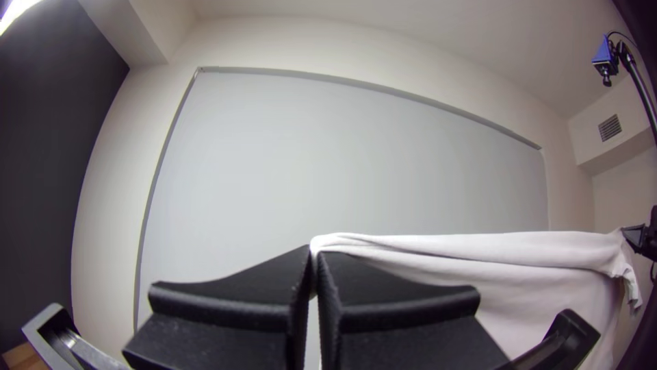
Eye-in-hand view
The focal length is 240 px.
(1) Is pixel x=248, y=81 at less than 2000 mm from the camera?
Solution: Yes
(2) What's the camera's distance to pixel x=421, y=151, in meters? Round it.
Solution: 0.82 m
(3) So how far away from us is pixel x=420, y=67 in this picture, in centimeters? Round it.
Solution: 93 cm
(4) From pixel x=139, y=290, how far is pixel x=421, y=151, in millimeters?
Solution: 1252 mm
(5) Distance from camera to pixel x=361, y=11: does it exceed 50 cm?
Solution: Yes
